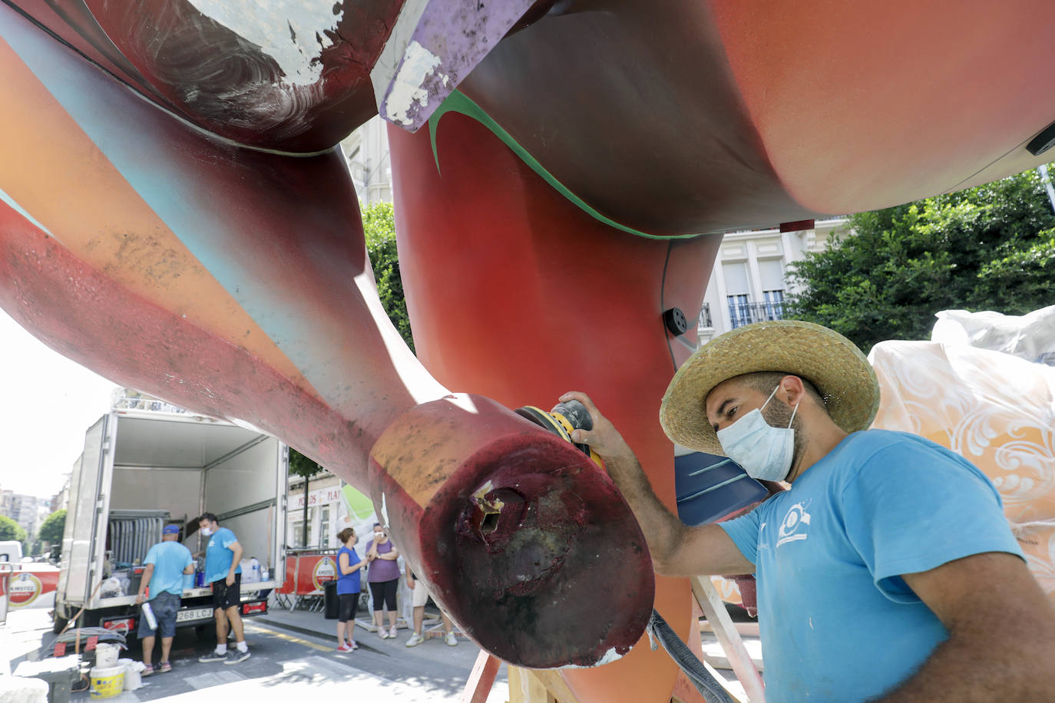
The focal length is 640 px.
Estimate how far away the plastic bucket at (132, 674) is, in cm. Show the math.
Edges: (129, 658), (129, 691)
Actual span ≈ 26.1 cm
Span in the image = 691 − 658 = 33 px
Depth = focal length × actual span / span in the image = 640 × 26.1 / 33 = 506.2 cm
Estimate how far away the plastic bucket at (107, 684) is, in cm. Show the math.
Edges: (90, 682), (123, 682)
Actual span ≈ 25.3 cm
Span in the image = 123 − 90 = 33 px
Depth = focal length × actual span / span in the image = 640 × 25.3 / 33 = 490.7 cm
